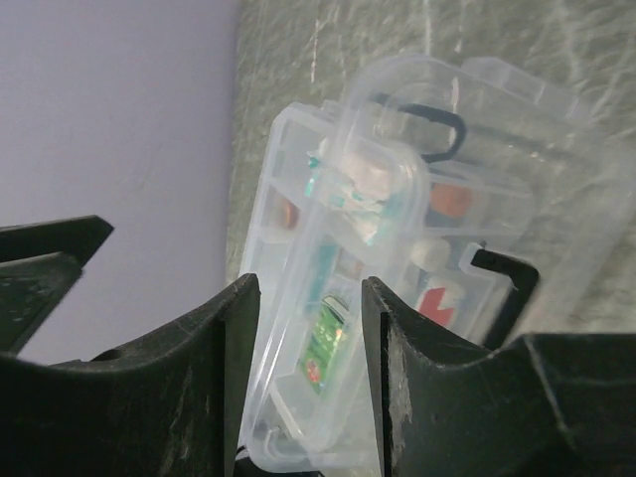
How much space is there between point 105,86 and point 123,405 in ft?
2.386

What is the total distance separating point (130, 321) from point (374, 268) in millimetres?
612

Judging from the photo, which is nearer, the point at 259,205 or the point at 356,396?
the point at 356,396

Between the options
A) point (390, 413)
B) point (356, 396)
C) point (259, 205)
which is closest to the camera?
point (390, 413)

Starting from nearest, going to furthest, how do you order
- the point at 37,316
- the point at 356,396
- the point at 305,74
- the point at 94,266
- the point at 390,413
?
the point at 390,413, the point at 37,316, the point at 356,396, the point at 305,74, the point at 94,266

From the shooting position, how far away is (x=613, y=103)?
0.227 m

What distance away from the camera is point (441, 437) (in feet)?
0.200

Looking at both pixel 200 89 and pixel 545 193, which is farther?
pixel 200 89

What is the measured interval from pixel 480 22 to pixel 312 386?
29.8 centimetres

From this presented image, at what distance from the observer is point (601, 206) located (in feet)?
0.758

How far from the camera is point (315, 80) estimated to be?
0.496m

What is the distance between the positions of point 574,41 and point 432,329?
250 mm

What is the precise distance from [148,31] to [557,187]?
2.276ft

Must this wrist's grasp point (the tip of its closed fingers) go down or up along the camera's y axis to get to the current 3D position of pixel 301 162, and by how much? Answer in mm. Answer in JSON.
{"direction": "up", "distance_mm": 69}

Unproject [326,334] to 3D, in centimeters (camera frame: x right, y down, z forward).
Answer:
(0.1, 6.2, 24.6)

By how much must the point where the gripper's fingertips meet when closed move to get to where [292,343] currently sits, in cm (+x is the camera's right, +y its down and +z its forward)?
(-2.0, 5.9, 12.7)

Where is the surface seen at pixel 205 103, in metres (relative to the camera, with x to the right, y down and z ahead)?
(-0.224, -0.246, 0.726)

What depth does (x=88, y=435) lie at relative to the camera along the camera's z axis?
1.85 inches

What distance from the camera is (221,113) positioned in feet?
2.436

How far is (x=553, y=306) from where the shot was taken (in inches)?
9.94

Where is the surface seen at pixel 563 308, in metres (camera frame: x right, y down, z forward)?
(0.152, 0.047, 0.247)

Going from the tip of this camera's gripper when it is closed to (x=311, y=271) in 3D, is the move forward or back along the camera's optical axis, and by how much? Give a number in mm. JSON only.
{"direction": "forward", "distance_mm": 121}

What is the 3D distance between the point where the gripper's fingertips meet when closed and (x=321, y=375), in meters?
0.122

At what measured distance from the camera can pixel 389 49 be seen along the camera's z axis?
385mm

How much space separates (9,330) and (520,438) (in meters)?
0.188

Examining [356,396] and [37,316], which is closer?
[37,316]

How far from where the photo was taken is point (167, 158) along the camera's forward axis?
27.40 inches
